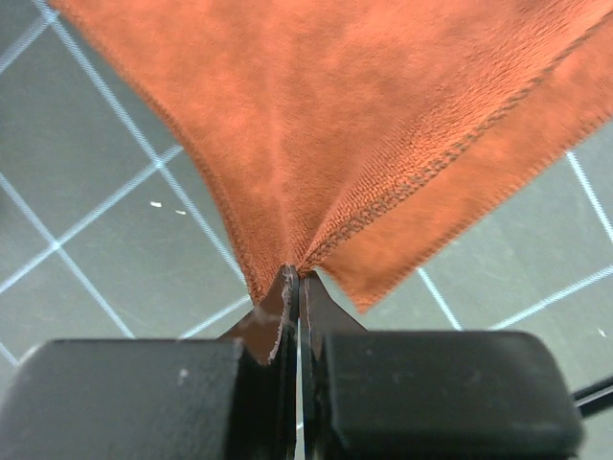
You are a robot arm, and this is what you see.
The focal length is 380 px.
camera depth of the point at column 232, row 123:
6.6 inches
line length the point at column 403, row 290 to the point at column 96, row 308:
8.9 inches
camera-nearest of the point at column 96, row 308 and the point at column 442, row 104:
the point at column 442, row 104
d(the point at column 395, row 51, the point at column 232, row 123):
3.0 inches
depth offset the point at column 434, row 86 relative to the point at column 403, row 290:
-4.1 inches
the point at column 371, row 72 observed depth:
6.2 inches
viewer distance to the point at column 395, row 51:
6.1 inches
